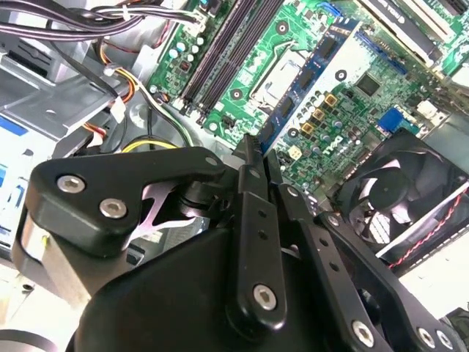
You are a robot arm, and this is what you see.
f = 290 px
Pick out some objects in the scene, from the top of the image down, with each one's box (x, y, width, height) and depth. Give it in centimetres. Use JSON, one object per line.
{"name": "green motherboard", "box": [149, 0, 320, 199], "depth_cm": 29.2}
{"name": "black cable bundle", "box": [0, 0, 196, 41], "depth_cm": 21.6}
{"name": "black cooling fan", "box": [333, 130, 135, 120], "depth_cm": 23.1}

